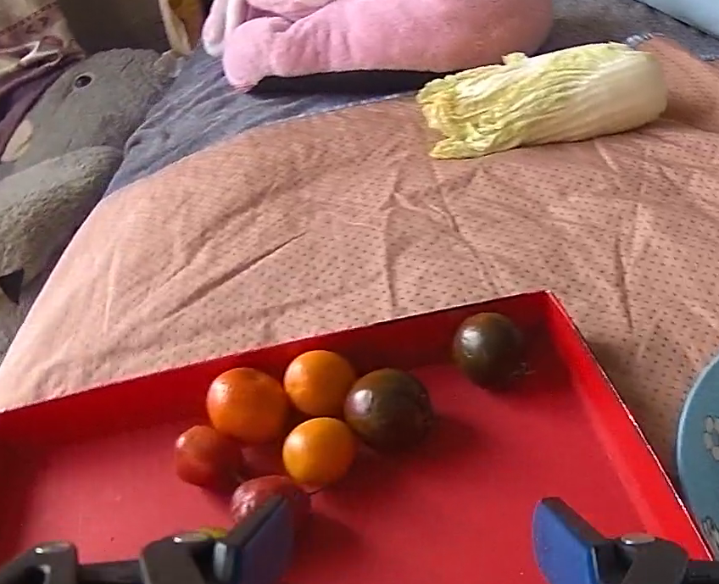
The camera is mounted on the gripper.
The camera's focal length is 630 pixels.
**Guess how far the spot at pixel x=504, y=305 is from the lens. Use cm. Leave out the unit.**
32.5

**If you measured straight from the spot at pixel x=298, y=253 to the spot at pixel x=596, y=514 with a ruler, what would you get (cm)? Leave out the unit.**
26.3

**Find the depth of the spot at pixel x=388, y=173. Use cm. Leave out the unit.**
49.3

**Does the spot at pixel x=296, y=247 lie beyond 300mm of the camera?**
Yes

